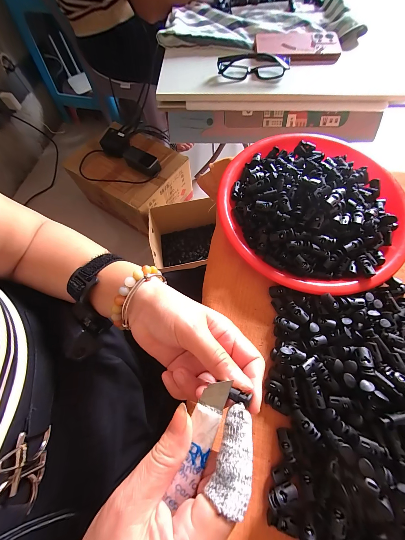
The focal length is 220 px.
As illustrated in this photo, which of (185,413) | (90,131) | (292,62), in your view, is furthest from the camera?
(90,131)

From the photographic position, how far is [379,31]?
1.589ft

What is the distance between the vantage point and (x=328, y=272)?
26.8 centimetres

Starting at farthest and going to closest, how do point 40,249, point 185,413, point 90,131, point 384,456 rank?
point 90,131
point 40,249
point 384,456
point 185,413

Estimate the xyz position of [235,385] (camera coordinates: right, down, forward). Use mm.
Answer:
(24, 84, 159)

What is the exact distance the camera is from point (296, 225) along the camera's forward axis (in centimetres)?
26.4

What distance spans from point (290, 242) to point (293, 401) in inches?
6.74

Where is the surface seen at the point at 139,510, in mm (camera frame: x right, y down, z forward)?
(-35, 134, 123)

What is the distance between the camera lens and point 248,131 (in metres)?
0.54

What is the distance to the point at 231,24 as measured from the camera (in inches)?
19.18

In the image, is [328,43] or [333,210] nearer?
[333,210]

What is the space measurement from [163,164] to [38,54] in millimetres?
751

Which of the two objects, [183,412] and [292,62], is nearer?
[183,412]

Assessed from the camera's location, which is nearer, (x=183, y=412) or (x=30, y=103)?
(x=183, y=412)

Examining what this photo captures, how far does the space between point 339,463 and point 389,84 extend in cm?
78.1

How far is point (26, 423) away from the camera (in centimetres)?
18.2

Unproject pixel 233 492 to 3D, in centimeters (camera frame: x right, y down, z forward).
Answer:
(1.7, 12.2, 12.1)

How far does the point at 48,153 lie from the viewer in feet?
3.56

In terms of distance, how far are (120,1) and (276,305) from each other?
94.5 cm

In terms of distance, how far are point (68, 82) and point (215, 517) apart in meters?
1.59

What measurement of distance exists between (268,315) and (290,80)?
0.48 metres

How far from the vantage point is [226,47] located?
0.46 meters

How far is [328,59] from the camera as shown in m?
0.43
